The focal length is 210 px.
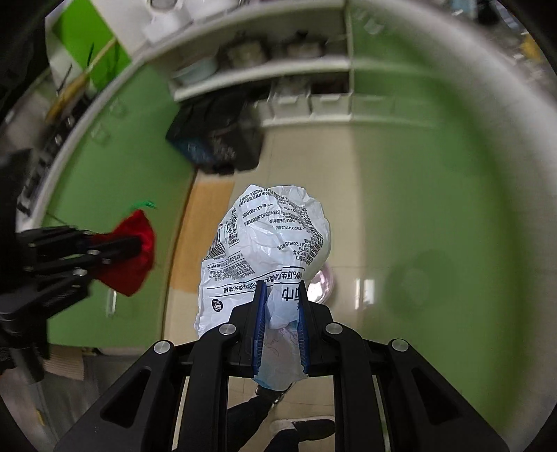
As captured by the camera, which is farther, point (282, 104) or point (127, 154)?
point (282, 104)

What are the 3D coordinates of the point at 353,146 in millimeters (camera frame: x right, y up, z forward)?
(387, 477, 1022)

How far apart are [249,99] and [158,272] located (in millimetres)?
973

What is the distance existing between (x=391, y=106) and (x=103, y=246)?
0.467 metres

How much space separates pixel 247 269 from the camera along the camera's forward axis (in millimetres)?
120

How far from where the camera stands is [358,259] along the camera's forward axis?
2.727 feet

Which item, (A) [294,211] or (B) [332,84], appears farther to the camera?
(B) [332,84]

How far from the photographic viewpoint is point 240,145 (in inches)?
36.60

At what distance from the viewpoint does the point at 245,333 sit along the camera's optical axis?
0.077m

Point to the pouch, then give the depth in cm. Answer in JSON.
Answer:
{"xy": [134, 273], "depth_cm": 15.4}

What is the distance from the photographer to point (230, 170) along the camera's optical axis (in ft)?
3.676

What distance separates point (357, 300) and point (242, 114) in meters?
0.929

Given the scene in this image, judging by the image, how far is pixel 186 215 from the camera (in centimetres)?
111.0

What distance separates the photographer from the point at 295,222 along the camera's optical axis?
0.124m

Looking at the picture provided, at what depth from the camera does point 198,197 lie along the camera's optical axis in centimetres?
113.2

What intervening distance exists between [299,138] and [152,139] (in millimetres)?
783

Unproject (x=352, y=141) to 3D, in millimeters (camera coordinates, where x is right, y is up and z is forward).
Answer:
(387, 512, 1035)

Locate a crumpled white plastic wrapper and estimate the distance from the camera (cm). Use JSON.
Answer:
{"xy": [268, 243], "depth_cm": 11.7}
